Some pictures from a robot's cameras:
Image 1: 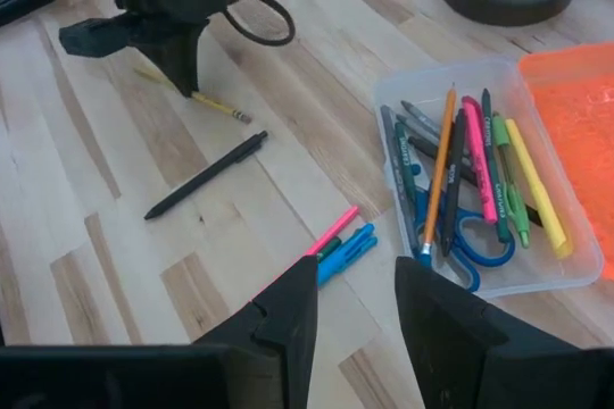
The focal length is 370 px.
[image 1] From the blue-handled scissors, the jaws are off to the left as seen in the photo.
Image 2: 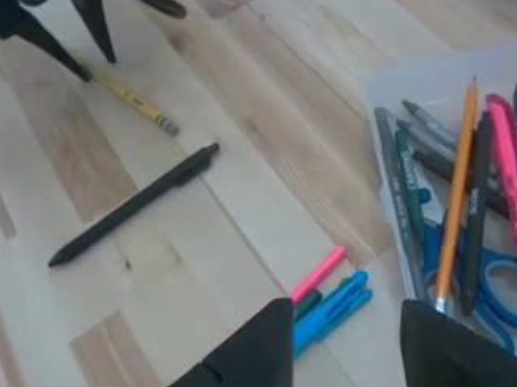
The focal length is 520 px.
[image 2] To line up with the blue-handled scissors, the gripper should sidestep right.
